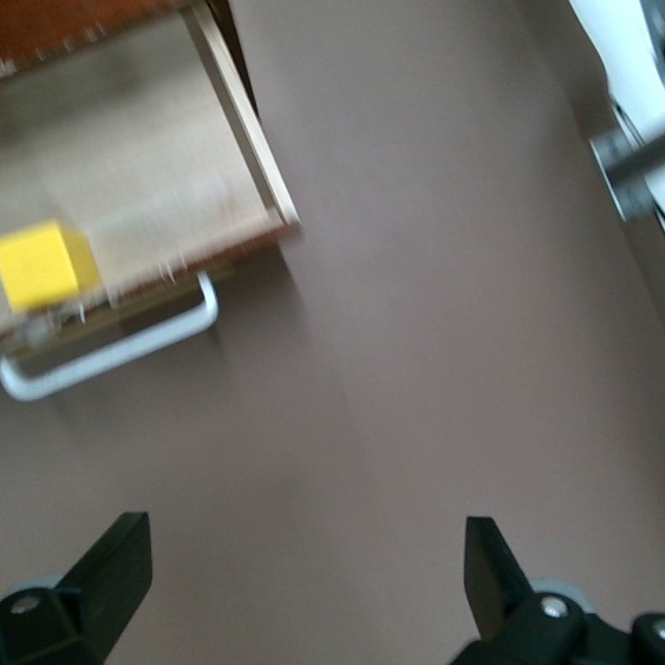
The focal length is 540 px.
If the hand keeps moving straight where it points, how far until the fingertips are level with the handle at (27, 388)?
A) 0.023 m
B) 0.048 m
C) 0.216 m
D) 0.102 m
C)
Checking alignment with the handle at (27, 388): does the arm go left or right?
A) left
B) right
A)
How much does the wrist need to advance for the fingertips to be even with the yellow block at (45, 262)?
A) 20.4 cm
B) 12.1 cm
A)
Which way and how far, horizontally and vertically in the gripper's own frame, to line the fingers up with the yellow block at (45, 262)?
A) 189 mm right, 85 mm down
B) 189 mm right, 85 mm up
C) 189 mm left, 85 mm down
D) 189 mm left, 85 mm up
D)
